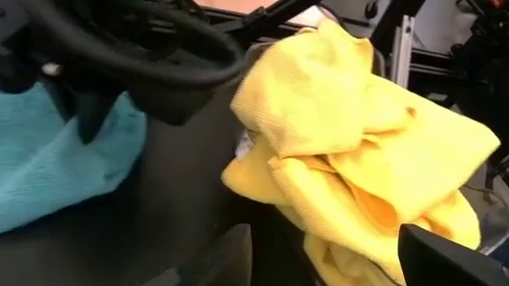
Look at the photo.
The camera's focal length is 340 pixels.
State the lateral offset of the yellow towel at pixel (364, 156) with respect to the gripper tips. Round it. Tell me briefly. Probably 4 centimetres right.
How far forward of the tool tip is the yellow towel at pixel (364, 156), along the tool axis? Round it. Tell me briefly. Something like 15 centimetres.
distance gripper fingertips→the turquoise microfiber towel at pixel (30, 172)? Round it. Answer in a sentence. The fingertips are 26 centimetres from the turquoise microfiber towel at pixel (30, 172).
